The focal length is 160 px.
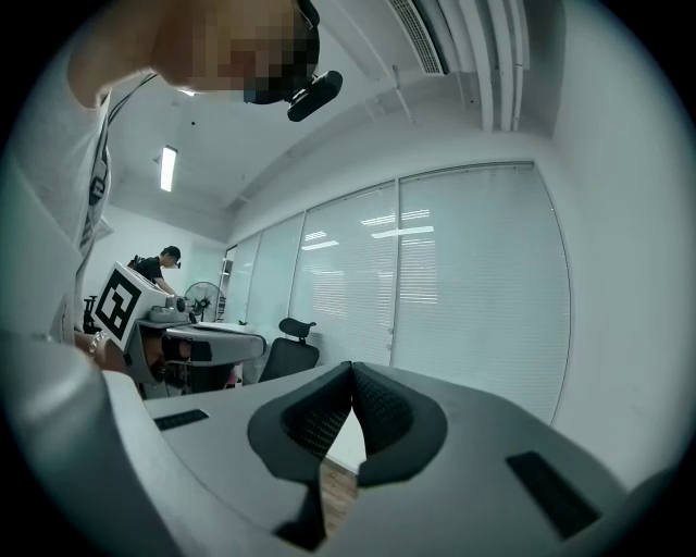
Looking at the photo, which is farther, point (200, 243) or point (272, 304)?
point (200, 243)

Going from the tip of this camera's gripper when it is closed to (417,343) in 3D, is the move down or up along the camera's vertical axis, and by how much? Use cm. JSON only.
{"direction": "down", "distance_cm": 35.1}

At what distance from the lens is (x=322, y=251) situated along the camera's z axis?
1638 millimetres

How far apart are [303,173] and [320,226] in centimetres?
114.6

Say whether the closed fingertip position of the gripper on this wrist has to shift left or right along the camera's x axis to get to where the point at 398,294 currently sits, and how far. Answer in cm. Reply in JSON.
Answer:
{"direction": "right", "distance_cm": 36.4}

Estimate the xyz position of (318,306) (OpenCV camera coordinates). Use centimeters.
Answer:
(-28.5, 23.2, 153.9)

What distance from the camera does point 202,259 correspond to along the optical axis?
3.165 meters

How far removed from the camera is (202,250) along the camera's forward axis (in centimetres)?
315.1

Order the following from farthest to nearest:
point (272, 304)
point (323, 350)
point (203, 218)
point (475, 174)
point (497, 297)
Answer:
point (203, 218) → point (272, 304) → point (323, 350) → point (475, 174) → point (497, 297)

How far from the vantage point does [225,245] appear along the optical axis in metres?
3.629

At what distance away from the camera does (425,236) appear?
1.091m

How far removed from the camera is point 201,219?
119.38 inches

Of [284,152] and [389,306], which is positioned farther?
[284,152]

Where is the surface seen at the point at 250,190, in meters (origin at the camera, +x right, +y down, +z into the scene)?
(-2.180, -2.038, 3.093)

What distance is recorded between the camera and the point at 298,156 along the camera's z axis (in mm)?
2264

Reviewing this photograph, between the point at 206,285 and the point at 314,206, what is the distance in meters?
2.836

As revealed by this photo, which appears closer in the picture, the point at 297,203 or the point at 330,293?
the point at 330,293

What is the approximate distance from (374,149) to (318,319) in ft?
6.112

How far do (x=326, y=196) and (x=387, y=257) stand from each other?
1.085 meters

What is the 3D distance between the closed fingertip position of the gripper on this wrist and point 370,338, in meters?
1.156

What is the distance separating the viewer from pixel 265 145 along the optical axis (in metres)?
1.912

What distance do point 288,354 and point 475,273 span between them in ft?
4.983

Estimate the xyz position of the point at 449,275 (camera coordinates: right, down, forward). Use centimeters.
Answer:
(65.2, -3.9, 95.9)

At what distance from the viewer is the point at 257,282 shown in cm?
234.4

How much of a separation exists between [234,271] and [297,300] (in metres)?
2.317

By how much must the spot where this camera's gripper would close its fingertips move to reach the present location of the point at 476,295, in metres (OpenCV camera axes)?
(0.785, 0.028, 0.738)

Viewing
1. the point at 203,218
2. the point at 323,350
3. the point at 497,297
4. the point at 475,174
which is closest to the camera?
the point at 497,297
